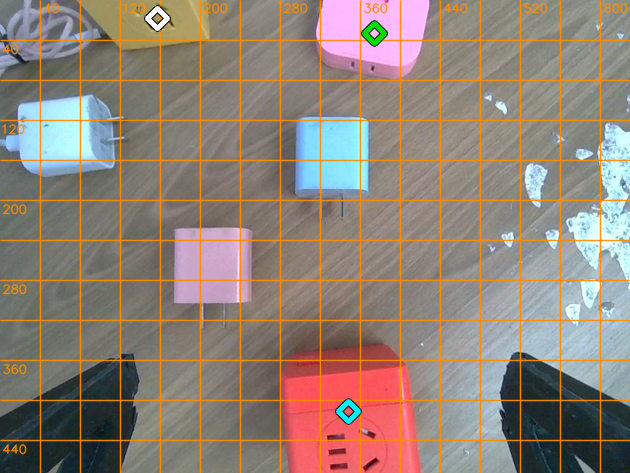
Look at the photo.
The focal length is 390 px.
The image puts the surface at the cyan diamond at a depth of 0.172 m.
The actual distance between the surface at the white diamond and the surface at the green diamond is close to 0.129 m.
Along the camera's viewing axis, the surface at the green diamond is 0.236 m out.
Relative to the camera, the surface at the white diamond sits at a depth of 0.228 m.
